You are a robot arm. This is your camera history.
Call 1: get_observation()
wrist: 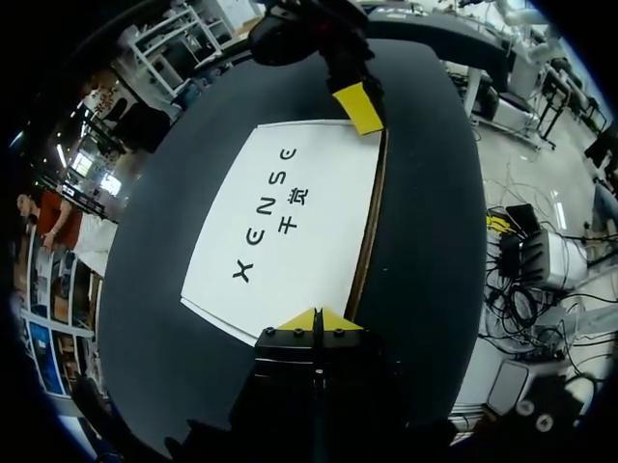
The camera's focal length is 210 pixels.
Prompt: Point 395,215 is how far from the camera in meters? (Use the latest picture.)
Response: Point 395,215 sits about 0.170 m away.

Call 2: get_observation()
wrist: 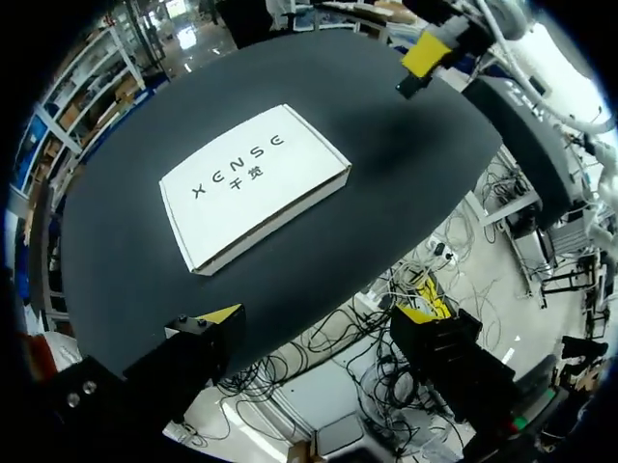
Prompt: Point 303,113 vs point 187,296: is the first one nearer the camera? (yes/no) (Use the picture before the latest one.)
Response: No

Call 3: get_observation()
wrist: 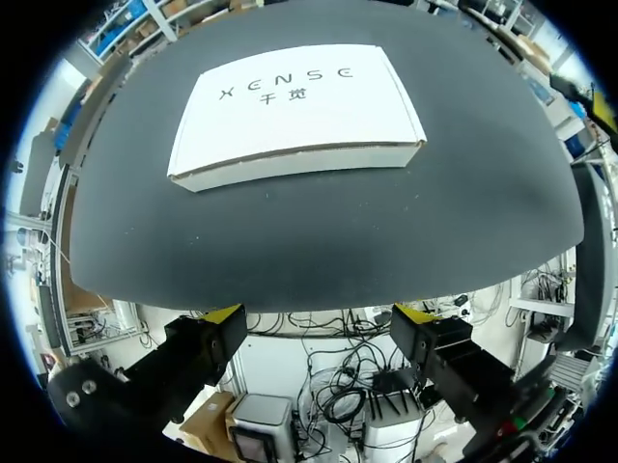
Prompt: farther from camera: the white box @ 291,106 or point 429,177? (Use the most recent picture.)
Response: Point 429,177 is farther.

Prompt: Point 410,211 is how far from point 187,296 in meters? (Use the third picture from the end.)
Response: Just about 0.255 m.

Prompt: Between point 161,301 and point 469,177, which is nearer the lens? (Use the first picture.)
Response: Point 469,177 is the nearer one.

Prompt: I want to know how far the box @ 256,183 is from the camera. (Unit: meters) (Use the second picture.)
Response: 0.198 m or so.

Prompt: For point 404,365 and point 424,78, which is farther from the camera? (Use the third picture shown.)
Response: Point 404,365 is further.

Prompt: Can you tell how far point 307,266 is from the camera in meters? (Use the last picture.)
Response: Roughly 0.153 m.

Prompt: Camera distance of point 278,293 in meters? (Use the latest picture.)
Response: Maybe 0.152 m.

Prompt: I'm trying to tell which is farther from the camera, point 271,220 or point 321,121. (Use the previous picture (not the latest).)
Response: Point 321,121 lies farther out.

